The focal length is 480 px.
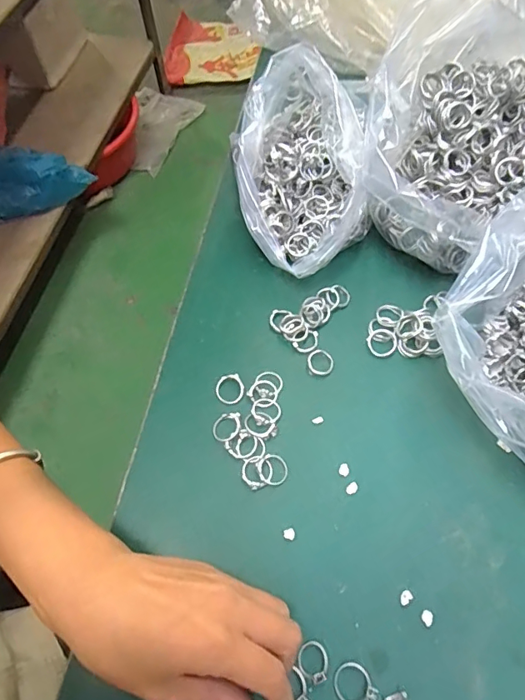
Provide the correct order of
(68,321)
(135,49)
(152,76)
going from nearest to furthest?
(68,321), (135,49), (152,76)

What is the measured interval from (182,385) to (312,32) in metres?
0.439

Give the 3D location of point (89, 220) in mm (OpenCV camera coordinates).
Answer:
(-516, -386, 1419)

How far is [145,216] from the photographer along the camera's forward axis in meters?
1.419

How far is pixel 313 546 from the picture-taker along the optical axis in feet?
1.029

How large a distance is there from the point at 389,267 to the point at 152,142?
1336mm

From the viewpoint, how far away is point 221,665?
218 millimetres

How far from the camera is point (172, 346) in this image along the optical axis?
39.0 centimetres

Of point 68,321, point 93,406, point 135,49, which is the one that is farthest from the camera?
point 135,49

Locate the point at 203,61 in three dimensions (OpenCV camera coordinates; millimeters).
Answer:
(-207, -1018, 1678)

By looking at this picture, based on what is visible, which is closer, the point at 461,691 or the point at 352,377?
the point at 461,691

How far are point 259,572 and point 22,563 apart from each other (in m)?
0.140

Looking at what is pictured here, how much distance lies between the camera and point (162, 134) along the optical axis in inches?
59.88

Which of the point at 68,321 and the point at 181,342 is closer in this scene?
the point at 181,342

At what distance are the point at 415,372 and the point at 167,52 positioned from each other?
1.726 metres

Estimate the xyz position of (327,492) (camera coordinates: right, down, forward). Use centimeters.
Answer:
(4.5, 9.9, 33.2)

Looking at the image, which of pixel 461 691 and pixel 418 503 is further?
pixel 418 503

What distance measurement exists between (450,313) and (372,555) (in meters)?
0.164

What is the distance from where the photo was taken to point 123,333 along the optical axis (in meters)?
1.205

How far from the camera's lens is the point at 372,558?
310mm

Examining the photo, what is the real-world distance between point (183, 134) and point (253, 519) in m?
1.448

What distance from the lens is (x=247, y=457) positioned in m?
0.339

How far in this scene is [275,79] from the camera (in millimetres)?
387
